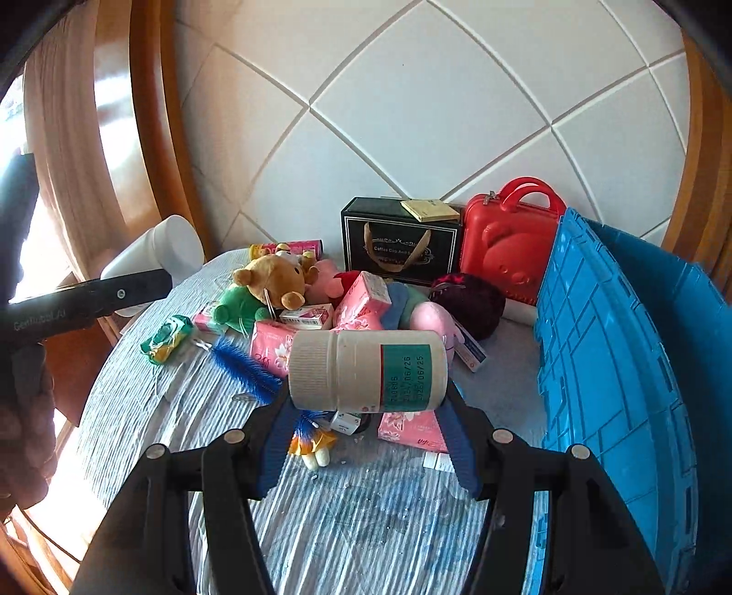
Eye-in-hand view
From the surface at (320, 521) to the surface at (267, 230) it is 33.0 inches.
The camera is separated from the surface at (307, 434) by 15.2 inches.
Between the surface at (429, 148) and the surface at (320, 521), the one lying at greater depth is the surface at (429, 148).
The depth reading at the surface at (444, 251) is 24.2 inches.
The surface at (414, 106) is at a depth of 20.7 inches.
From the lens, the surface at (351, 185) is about 27.8 inches away.
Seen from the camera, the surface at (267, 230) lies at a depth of 34.4 inches.
